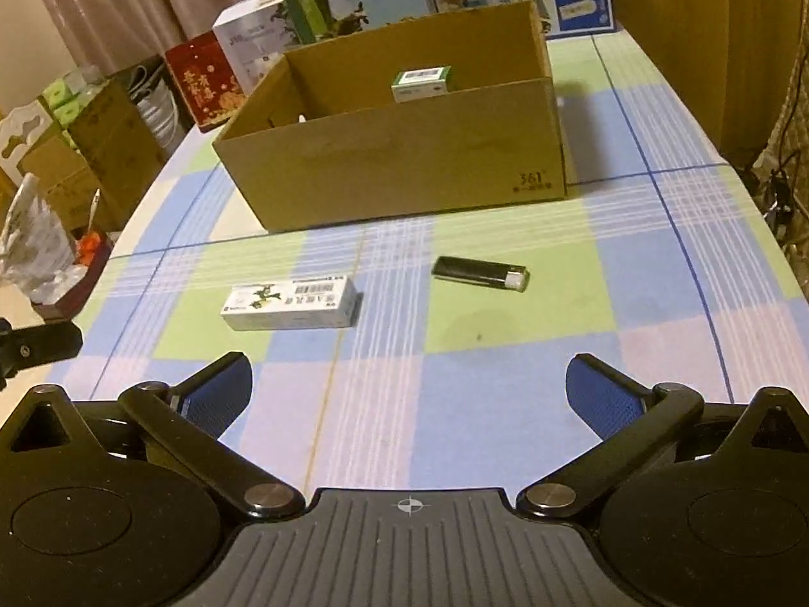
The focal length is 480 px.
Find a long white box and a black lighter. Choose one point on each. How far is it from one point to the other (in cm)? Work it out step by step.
Long white box: at (290, 303), depth ≈ 40.5 cm
Black lighter: at (480, 273), depth ≈ 39.5 cm
Gap in the image plane ≈ 16.4 cm
Depth gap = 40.5 − 39.5 = 1.0 cm
Straight-line distance = √(gap in the image plane² + depth gap²) = √(16.4² + 1.0²) = 16.4 cm
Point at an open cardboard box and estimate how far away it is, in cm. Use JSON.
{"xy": [411, 164], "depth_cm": 43.4}
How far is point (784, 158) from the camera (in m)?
0.697
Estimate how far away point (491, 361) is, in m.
0.340
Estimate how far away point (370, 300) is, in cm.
41.9
